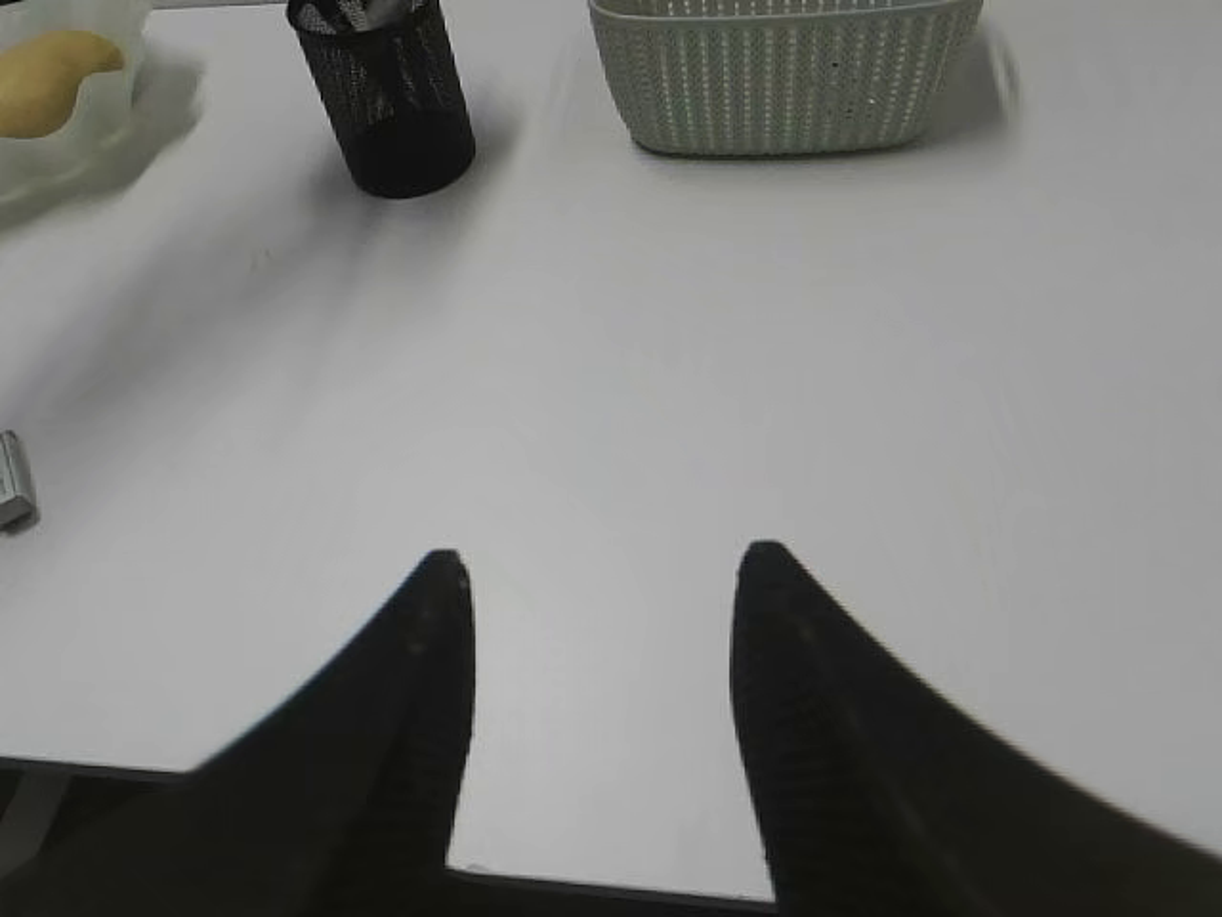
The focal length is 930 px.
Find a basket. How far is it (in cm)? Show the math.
Position in the image: (783, 77)
Edges: (606, 79), (944, 79)
Apparent size = 944 - 606 = 338 px
Physical size ~ 16.7 cm
Depth = focal length * physical size / apparent size = 930 * 16.7 / 338 = 45.9 cm
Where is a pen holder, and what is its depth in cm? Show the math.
Position in the image: (390, 96)
Edges: (324, 106), (455, 72)
Apparent size = sqrt((455 - 324)**2 + (106 - 72)**2) = 135 px
Physical size ~ 7.0 cm
Depth = focal length * physical size / apparent size = 930 * 7.0 / 135 = 48.2 cm
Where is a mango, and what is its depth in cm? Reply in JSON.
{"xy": [48, 77], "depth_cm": 56.7}
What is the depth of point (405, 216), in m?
0.51
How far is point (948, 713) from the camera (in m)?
0.08
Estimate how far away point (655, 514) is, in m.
0.38
